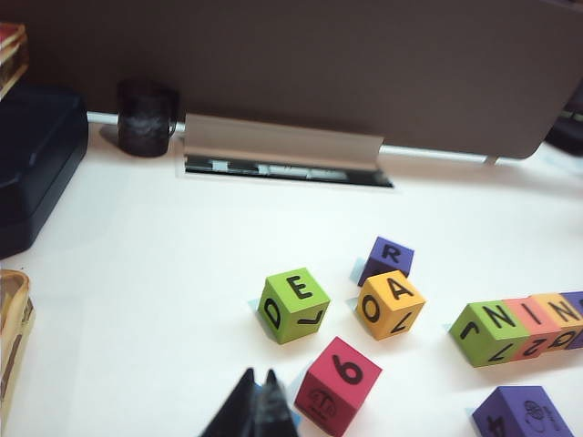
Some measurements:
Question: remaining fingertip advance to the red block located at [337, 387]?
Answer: Counting only the direction the gripper points, the red block located at [337, 387] is ahead of the jaw tips by 164 millimeters.

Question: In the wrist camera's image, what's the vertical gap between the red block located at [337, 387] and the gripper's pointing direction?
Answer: In the eye-in-hand camera, the up/down gap between the gripper's aim and the red block located at [337, 387] is 203 millimeters down.

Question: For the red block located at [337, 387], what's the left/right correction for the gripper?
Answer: Laterally, the red block located at [337, 387] lies away from the gripper tips by 39 millimeters to the right.

